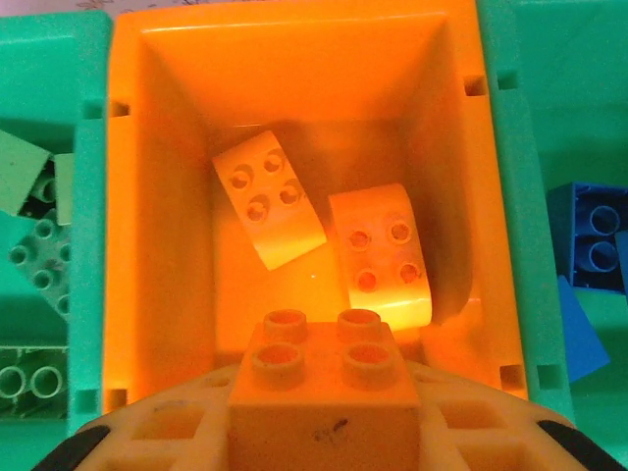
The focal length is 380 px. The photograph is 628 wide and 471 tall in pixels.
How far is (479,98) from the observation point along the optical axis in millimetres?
119

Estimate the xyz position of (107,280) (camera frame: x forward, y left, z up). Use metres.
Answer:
(0.113, 0.062, -0.013)

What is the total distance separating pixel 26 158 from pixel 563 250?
239mm

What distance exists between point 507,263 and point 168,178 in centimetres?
11.8

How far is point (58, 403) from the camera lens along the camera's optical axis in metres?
0.167

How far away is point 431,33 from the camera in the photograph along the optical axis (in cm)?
13.0

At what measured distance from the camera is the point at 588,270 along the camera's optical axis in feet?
0.541

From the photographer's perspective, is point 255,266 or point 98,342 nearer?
point 98,342

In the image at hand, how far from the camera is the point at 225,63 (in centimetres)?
14.0

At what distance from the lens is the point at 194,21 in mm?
123

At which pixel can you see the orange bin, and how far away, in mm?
(157, 196), 130 mm

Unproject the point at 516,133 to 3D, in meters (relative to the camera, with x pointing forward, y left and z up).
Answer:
(0.116, -0.061, 0.031)

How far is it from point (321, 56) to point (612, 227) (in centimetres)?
14.4

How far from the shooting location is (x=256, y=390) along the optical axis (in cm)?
6.5

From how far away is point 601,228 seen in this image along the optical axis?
16.7 centimetres

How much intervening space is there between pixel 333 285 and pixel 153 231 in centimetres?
9.0

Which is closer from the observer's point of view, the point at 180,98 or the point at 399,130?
the point at 180,98

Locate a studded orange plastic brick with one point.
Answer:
(319, 379)
